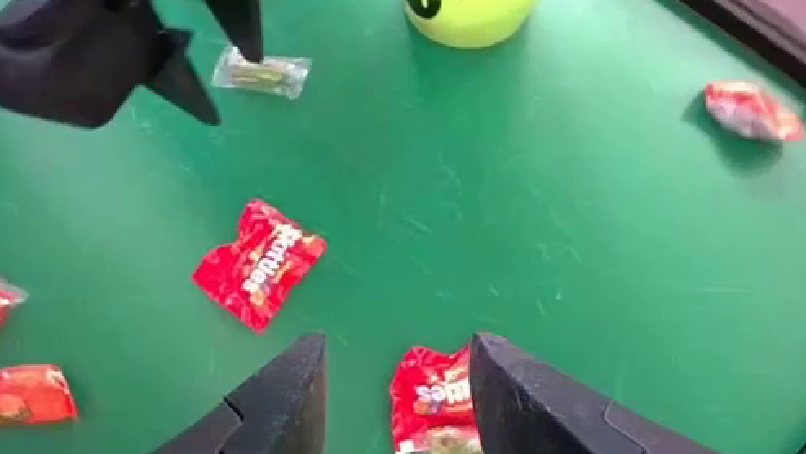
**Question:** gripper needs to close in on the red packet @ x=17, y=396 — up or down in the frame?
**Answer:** down

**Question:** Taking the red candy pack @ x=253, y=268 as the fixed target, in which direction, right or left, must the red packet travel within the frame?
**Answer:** right

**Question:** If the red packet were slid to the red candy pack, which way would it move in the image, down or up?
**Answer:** up

